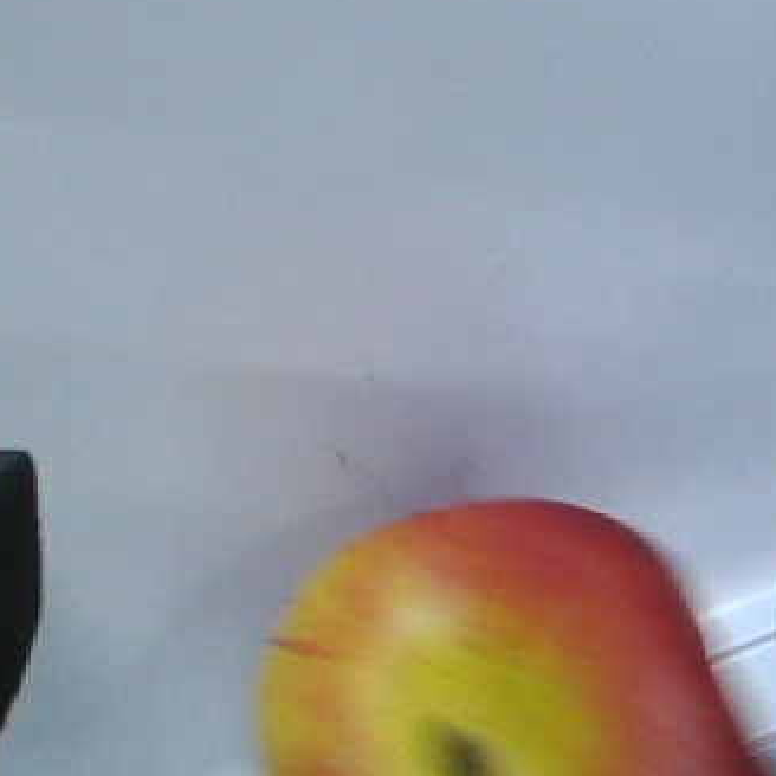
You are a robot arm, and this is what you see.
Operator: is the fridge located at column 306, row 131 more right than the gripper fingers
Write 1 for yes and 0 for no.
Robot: 0
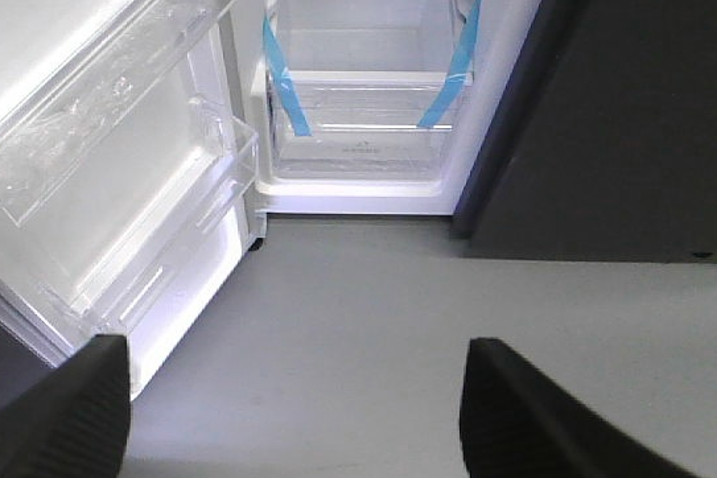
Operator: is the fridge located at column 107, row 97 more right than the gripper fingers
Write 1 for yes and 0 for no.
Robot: 0
